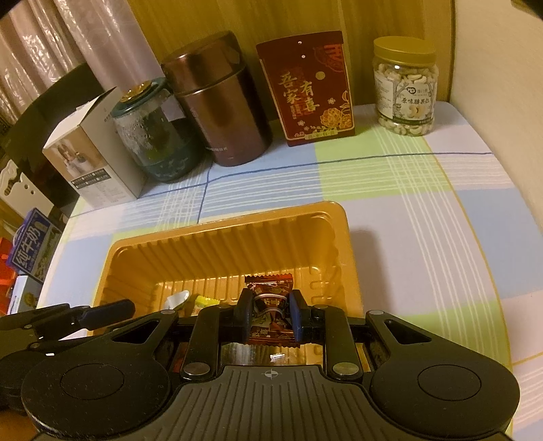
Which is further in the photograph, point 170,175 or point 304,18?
point 170,175

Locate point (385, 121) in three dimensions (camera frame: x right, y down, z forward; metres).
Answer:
(0.175, -0.173, 0.336)

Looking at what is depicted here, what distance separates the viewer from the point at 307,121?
33.0 centimetres

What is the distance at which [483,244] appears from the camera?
208mm

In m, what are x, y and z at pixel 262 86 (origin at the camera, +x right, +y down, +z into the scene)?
(-0.012, -0.227, 0.344)

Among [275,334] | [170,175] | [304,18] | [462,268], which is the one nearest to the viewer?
[275,334]

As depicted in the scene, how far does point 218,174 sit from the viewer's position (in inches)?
15.09

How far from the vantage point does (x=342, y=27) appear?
277mm

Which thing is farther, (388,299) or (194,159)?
(194,159)

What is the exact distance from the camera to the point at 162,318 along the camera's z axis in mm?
83

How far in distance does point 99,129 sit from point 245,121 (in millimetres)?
236

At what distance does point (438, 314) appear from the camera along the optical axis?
191 mm

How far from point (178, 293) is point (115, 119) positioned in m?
0.270

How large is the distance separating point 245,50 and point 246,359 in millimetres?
401

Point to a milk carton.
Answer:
(31, 251)

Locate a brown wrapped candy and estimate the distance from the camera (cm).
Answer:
[270, 305], 13.4 cm

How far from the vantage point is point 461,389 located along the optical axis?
0.130 feet

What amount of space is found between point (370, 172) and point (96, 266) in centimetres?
43.9

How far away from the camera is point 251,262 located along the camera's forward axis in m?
0.258
